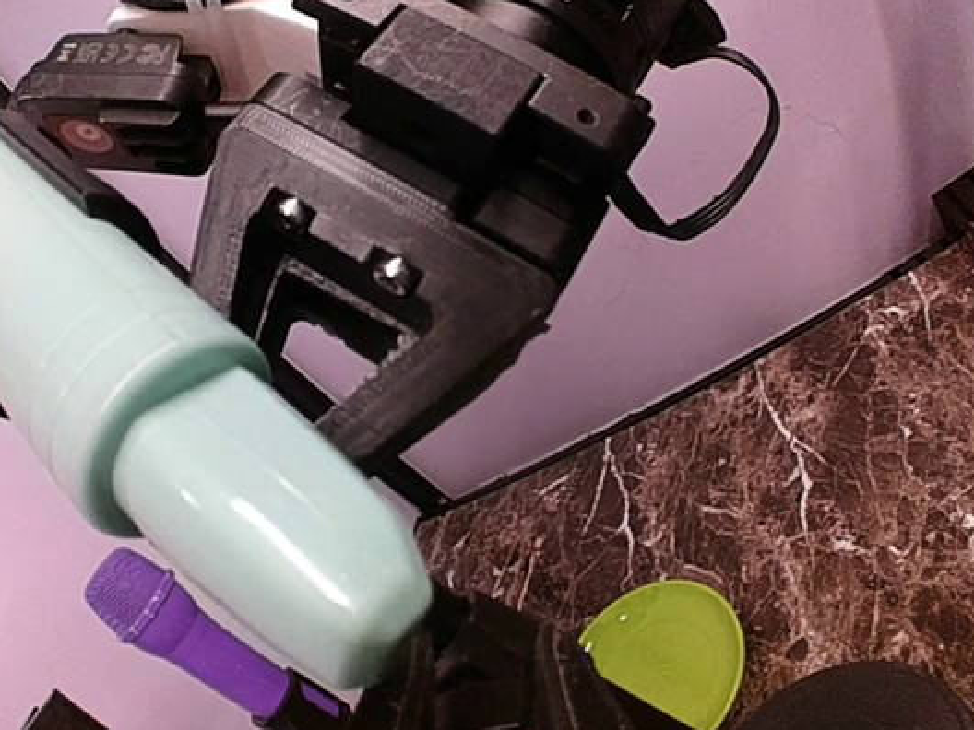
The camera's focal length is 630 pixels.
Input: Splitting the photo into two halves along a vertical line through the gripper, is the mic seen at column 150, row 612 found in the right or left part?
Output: left
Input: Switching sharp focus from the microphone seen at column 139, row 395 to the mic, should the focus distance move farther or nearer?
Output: farther
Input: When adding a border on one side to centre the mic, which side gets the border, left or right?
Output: left
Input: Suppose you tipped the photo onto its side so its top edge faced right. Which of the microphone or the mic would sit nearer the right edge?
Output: the microphone
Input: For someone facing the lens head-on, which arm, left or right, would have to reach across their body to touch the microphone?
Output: left
